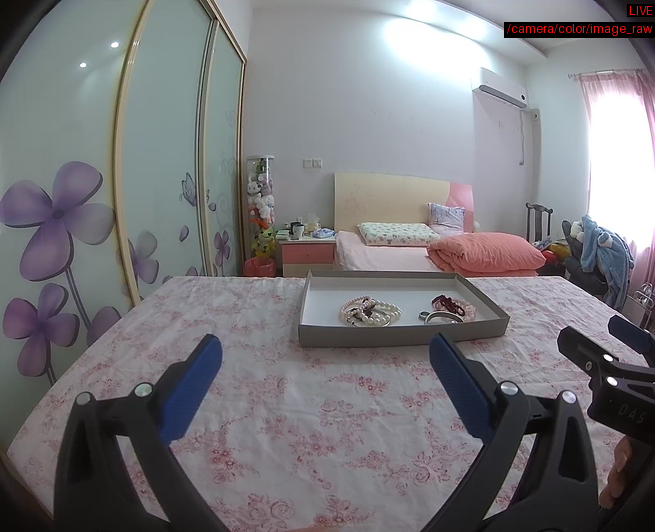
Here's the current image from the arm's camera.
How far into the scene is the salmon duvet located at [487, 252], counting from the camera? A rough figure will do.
1.2 m
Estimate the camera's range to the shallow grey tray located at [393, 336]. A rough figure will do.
0.3 m
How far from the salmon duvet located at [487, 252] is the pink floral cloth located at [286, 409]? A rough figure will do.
1.4 m
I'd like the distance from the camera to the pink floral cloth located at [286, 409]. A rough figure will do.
0.2 m
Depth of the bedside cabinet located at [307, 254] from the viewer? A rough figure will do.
2.1 m
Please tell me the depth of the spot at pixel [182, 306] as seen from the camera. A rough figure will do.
0.4 m
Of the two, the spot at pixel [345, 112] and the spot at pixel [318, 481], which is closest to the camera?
the spot at pixel [318, 481]
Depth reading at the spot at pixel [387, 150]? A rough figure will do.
2.2 m
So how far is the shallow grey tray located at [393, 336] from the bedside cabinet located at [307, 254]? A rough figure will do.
1.8 m
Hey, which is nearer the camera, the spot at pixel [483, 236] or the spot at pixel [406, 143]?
the spot at pixel [483, 236]
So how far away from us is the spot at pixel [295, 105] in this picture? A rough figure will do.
2.0 m
